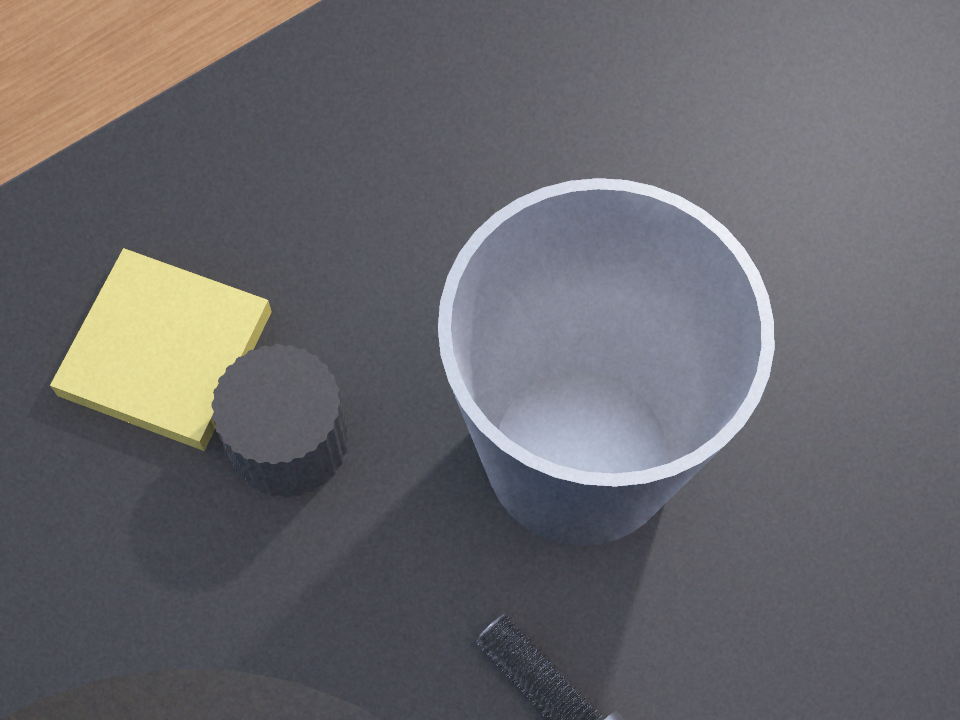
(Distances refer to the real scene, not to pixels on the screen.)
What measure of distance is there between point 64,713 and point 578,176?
0.33 m

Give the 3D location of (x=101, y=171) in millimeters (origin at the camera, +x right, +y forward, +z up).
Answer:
(-118, 463, 59)

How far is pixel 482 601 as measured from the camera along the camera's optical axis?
1.348ft

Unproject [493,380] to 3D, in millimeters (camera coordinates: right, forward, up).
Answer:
(4, 405, -6)

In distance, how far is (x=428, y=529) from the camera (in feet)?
1.37

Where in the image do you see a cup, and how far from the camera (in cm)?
[602,352], 42.3 cm

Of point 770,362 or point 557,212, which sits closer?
point 770,362

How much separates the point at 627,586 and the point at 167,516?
5.14 inches

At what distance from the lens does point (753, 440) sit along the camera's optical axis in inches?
16.90

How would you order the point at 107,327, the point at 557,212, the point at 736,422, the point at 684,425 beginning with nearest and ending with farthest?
1. the point at 736,422
2. the point at 557,212
3. the point at 684,425
4. the point at 107,327

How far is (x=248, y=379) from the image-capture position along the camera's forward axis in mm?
404

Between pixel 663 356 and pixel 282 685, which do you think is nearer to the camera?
pixel 282 685

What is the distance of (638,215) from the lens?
1.196 ft

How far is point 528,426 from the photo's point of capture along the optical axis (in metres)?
0.43

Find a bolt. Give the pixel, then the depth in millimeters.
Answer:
(534,673), 389 millimeters

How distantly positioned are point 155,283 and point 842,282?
0.20 m

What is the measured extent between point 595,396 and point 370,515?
0.07 metres

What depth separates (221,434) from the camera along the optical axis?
39.8cm

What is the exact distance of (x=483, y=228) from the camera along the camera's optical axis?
0.35 metres
